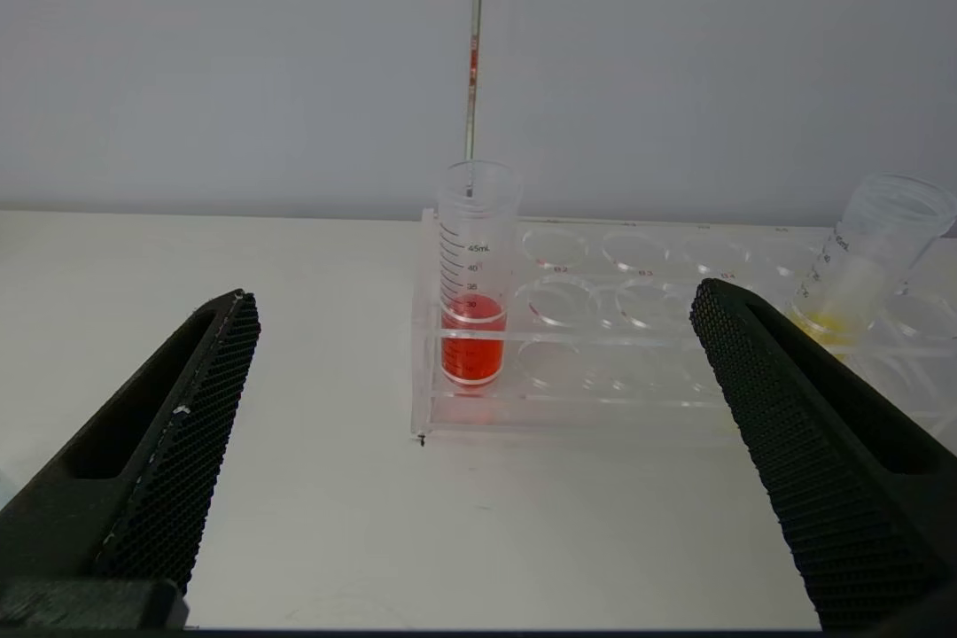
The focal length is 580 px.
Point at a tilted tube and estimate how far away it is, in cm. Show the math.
Pixel: (861, 267)
Edge pixels: (834, 227), (901, 281)
Size in the image = sqrt((901 - 834)^2 + (281 - 227)^2) = 86 px
True size ≈ 3.1 cm
Distance = focal length * true size / size in the image = 580 * 3.1 / 86 = 20.9 cm
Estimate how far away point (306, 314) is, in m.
0.332
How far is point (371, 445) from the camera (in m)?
0.269
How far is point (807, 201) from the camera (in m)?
0.391
